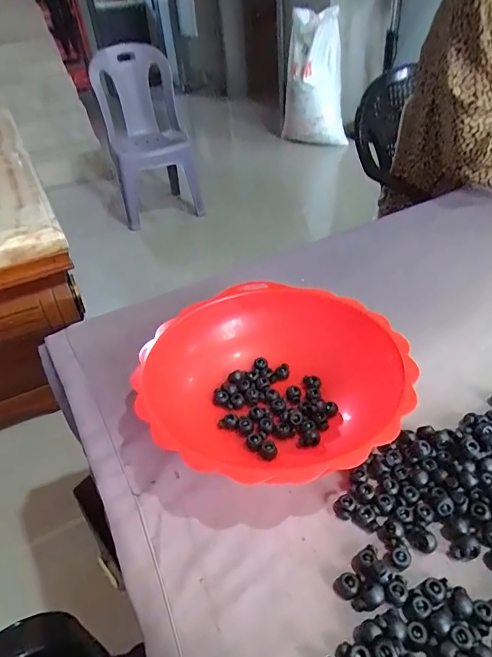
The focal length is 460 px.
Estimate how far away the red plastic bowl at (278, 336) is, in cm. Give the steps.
Endpoints: (131, 378), (418, 378)
Actual span ≈ 26.8 cm
Apparent span = 418 - 131 = 287 px
Depth = focal length * actual span / apparent span = 460 * 26.8 / 287 = 43.0 cm
